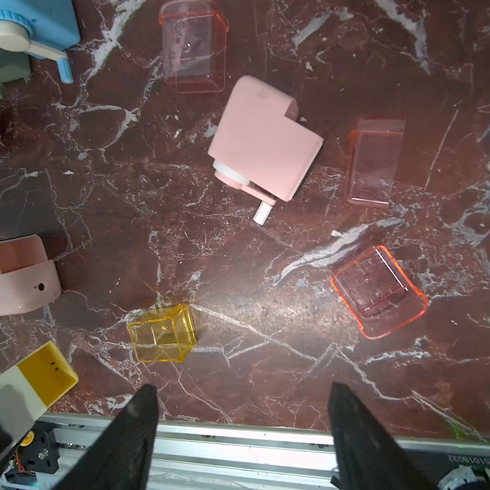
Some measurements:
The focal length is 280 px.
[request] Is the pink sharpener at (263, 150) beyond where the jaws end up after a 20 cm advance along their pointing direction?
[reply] no
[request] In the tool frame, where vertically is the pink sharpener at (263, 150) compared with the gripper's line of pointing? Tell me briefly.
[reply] Shift 5.3 cm up to line up.
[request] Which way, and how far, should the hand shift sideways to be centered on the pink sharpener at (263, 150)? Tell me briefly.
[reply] 1.4 cm right, roughly.
